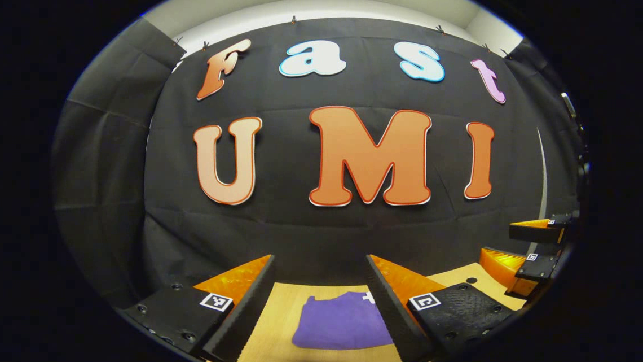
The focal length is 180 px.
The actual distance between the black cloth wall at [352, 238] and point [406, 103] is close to 20.4 inches.
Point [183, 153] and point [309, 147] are 21.2 inches apart.
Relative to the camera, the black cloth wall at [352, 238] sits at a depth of 21.4 inches.
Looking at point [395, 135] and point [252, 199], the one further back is point [252, 199].
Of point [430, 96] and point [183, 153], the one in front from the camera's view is point [430, 96].
